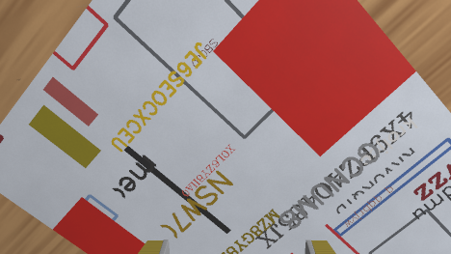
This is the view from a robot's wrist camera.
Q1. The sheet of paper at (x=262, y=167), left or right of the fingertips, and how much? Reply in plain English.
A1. Around 1.4 centimeters to the right.

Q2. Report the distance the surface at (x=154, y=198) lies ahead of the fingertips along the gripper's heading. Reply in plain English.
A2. About 6.3 centimeters.

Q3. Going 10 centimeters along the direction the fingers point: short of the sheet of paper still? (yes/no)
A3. no

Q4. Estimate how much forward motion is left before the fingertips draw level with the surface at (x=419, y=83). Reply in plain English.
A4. 6.1 centimeters in the pointing direction.

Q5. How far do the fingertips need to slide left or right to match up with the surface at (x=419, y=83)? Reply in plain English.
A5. 9.4 centimeters to the right or so.

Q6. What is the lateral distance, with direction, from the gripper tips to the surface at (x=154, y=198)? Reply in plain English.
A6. That's 4.9 centimeters to the left.

